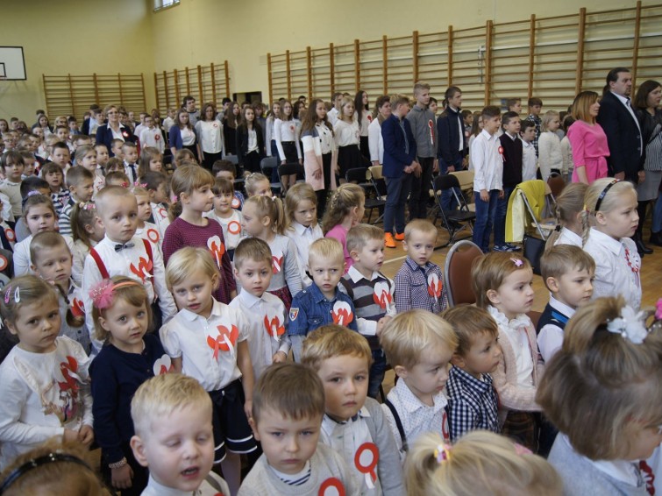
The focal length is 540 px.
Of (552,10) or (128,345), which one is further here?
(552,10)

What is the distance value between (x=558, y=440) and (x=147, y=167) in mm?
4959

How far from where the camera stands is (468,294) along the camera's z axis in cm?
297

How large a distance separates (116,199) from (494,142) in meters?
4.28

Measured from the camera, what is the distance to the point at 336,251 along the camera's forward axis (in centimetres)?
255

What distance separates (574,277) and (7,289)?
2343 mm

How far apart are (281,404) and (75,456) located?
1.66 ft

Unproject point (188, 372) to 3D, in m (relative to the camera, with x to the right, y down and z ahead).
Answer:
(-0.59, 0.52, 2.22)

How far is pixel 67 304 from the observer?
8.83 feet

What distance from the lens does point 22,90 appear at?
55.6 ft

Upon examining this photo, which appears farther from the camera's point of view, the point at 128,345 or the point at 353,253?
the point at 353,253

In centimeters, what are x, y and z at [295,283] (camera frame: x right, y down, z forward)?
(-21, 21, 316)

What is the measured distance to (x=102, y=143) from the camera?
8448 millimetres

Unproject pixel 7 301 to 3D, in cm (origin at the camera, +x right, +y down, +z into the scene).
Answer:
(-123, 20, 204)

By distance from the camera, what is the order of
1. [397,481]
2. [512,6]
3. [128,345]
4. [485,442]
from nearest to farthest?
[485,442] → [397,481] → [128,345] → [512,6]

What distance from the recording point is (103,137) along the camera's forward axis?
853 cm

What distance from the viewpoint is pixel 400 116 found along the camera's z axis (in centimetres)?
635

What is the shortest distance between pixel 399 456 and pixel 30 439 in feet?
4.22

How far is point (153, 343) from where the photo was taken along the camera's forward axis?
219cm

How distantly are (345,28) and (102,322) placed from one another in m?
11.0

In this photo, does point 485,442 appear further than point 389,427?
No

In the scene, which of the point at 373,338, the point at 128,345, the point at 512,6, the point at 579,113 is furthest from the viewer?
the point at 512,6

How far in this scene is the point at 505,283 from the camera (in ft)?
7.71
